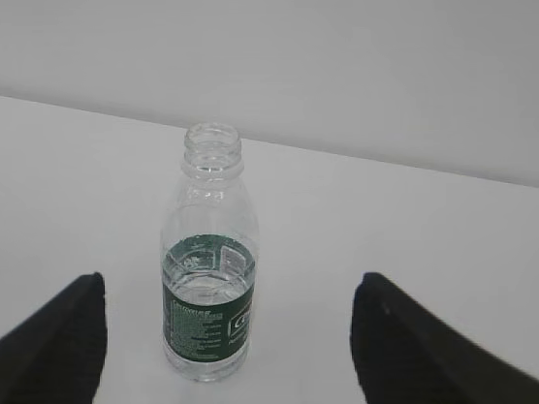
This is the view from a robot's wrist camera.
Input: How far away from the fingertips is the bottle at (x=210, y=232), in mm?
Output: approx. 139mm
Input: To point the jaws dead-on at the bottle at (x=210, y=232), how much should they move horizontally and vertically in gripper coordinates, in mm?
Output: left: 6mm, down: 55mm
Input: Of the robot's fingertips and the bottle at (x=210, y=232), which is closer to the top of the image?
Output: the bottle at (x=210, y=232)
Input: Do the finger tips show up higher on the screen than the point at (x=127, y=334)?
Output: yes
